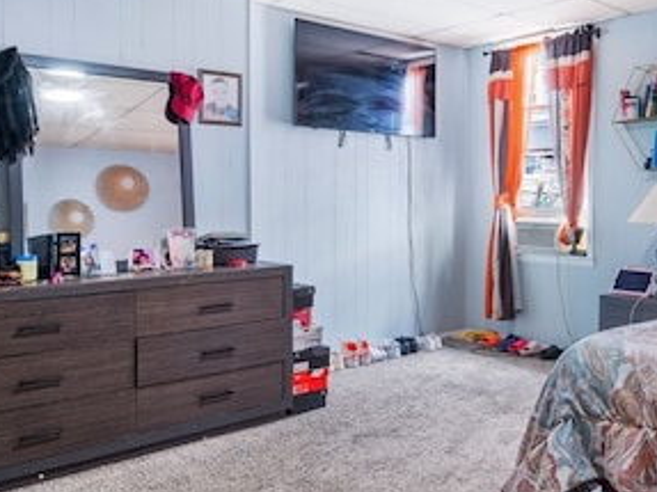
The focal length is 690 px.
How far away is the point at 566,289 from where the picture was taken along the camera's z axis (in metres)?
4.96

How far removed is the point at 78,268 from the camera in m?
3.55

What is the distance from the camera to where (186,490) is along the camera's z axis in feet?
9.95

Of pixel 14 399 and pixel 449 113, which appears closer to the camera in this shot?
pixel 14 399

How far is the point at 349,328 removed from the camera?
5141 millimetres

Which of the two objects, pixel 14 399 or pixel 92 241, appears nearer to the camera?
pixel 14 399

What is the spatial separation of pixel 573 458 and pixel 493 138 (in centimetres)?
356

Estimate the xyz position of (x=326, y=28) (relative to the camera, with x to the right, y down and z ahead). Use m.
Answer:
(0.01, -1.50, 4.83)

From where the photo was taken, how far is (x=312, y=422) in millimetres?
3790

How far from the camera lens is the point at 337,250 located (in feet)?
16.6

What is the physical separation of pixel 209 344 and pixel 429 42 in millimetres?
3114

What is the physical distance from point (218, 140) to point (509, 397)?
7.44 feet

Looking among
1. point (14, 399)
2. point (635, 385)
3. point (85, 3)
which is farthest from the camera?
point (85, 3)

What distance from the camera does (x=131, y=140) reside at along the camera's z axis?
3.91 metres

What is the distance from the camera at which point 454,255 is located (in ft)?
18.9

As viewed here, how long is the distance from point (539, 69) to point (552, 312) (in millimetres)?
1888

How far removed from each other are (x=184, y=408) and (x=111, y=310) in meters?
0.60

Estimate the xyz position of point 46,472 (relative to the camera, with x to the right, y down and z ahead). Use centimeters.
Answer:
(-112, 94, 327)

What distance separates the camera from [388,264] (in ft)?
17.5

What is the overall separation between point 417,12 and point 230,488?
3.17 m

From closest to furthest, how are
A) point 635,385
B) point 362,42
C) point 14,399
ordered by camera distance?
point 635,385
point 14,399
point 362,42

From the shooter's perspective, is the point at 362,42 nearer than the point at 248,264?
No

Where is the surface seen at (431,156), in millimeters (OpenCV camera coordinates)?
(846, -724, 5540)
